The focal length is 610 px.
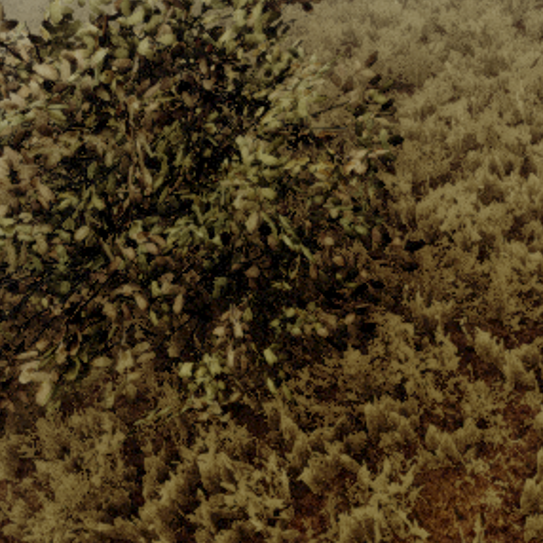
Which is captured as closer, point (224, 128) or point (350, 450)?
point (224, 128)

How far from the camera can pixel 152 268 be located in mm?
5674

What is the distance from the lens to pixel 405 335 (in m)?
5.78

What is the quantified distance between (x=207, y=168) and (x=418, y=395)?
7.99ft

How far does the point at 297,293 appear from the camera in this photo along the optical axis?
606 cm

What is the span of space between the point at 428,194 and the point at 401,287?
1344mm

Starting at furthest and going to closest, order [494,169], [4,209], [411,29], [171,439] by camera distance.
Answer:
[411,29] > [494,169] > [171,439] > [4,209]

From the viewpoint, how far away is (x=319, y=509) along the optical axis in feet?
16.6

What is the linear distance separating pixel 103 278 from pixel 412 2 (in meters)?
6.82

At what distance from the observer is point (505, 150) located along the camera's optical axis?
6.52 m

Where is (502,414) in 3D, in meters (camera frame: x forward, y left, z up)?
(5.14, -1.77, -1.04)

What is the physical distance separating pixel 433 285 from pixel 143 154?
325cm

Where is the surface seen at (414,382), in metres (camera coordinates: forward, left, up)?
(5.15, -1.11, -0.81)

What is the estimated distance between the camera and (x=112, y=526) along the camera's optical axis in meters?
5.06

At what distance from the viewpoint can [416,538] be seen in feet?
15.7

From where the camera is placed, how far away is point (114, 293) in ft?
15.5

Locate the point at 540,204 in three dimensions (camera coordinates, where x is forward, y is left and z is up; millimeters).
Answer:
(6031, -2586, 702)

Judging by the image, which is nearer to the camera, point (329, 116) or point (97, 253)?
point (97, 253)

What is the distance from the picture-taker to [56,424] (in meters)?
5.77

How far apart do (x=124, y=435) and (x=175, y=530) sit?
811 mm

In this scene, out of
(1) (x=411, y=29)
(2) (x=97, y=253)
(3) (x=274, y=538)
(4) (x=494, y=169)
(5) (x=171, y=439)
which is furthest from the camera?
(1) (x=411, y=29)

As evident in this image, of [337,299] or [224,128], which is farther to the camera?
[337,299]

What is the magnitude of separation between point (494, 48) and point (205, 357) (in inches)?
209
